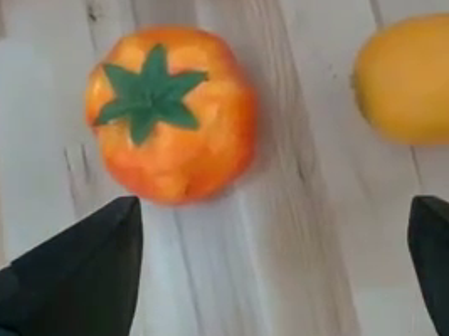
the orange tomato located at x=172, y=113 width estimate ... 6.9 centimetres.
